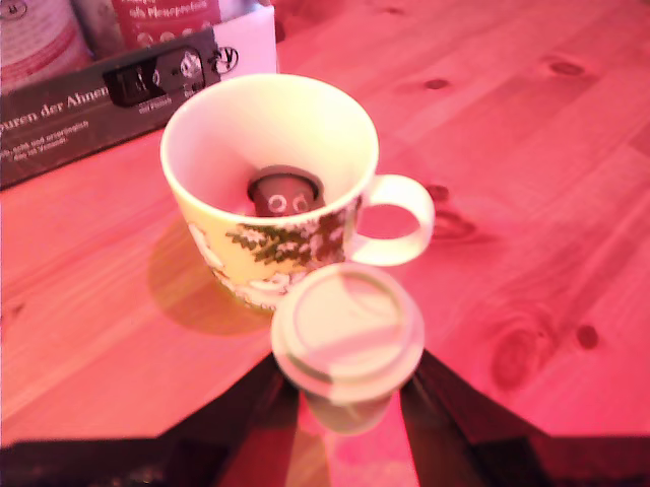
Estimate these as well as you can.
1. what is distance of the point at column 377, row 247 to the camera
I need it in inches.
Around 8.5 inches
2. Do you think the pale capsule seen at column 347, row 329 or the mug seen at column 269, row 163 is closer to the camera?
The pale capsule
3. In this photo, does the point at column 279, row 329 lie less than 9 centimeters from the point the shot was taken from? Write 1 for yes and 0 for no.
0
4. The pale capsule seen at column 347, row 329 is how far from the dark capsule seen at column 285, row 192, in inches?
Around 4.9 inches
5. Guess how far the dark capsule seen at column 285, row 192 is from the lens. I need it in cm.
Around 22.1 centimeters
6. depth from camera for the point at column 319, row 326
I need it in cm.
Around 10.8 centimeters
